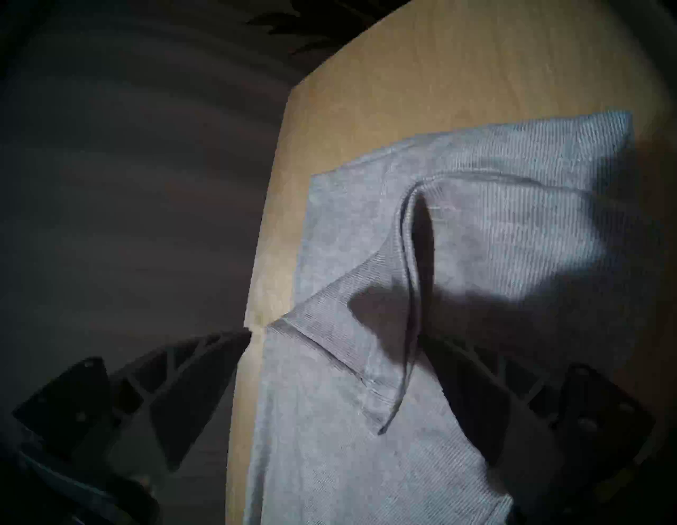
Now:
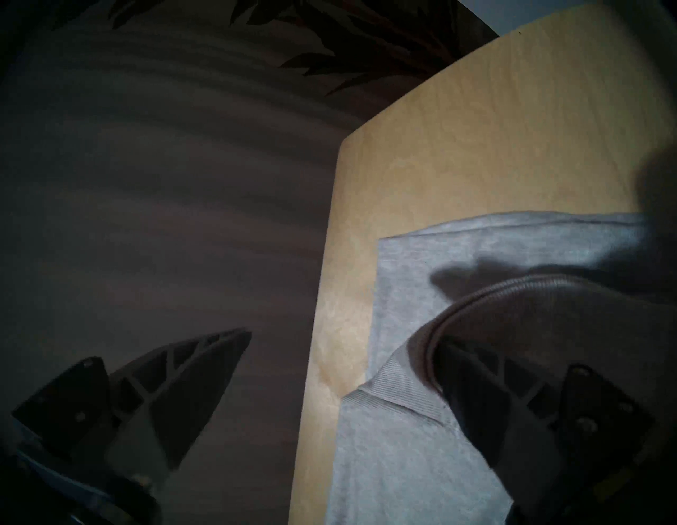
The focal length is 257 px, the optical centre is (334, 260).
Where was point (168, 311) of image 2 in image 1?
[112, 269]
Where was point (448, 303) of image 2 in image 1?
[361, 227]
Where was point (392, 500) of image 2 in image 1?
[308, 424]
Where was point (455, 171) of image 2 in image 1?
[377, 109]
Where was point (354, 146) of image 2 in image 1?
[300, 96]
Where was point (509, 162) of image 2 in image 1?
[420, 95]
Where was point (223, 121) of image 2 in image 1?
[180, 75]
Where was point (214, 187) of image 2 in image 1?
[164, 141]
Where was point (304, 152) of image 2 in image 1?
[261, 113]
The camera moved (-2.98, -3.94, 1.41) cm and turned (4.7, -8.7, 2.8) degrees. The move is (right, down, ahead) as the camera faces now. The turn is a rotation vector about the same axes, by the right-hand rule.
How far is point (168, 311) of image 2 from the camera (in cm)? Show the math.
Match in image 1: (112, 269)
Lens distortion: too large to triangulate
Depth: about 70.4 cm
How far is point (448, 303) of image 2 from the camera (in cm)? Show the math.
Match in image 1: (361, 227)
Lens distortion: small
With the camera's turn undone = (361, 227) rotated by (-4.7, 8.7, -2.8) degrees = (400, 245)
Shift in y = 245 - 303 = -58 px
Pixels from centre = 245 - 260 = -15 px
Depth = (focal length * move down - pixels from centre * move ahead) / shift = (257 * (-3.94) - (-15) * 1.41) / (-58) = (-1012.58 - (-21.15)) / (-58) = -991.43 / (-58) = 17.1 cm
